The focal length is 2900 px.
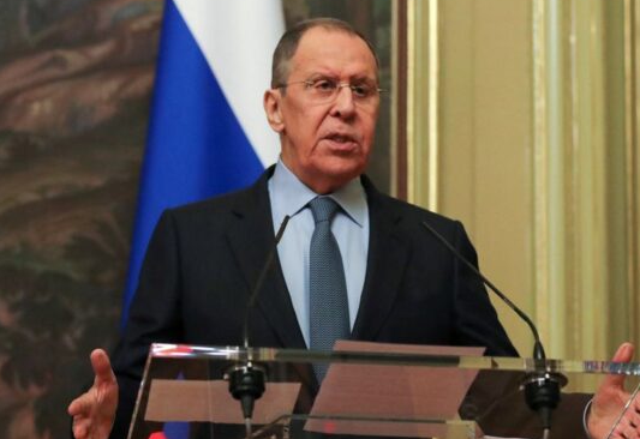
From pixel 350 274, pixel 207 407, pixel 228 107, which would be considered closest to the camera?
pixel 207 407

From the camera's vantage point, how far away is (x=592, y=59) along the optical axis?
32.0 ft

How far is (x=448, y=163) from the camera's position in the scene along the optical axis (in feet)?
31.4

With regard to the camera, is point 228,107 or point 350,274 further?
point 228,107

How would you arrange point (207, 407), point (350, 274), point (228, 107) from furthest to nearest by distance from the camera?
point (228, 107), point (350, 274), point (207, 407)

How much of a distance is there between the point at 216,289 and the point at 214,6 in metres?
2.64

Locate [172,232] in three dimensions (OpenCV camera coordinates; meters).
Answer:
(-0.33, 0.03, 6.47)

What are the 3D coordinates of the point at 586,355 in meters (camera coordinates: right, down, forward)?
(0.87, 0.44, 9.43)

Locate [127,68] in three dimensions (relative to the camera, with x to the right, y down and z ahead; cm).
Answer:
(-60, -47, 905)

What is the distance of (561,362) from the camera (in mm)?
4380

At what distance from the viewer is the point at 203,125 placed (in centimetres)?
858

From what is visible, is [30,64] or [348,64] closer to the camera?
[348,64]

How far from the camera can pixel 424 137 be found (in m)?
9.50

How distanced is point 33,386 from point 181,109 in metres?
0.93

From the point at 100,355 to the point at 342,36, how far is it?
2110 millimetres

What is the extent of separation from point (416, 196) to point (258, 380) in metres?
5.22

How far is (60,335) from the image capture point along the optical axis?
8.66 m

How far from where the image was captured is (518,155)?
31.6 feet

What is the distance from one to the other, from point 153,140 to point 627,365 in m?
4.24

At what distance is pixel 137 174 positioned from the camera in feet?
29.4

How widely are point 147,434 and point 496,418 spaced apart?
1.85ft

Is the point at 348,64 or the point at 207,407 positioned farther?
the point at 348,64

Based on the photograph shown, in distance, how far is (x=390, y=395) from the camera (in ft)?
14.1
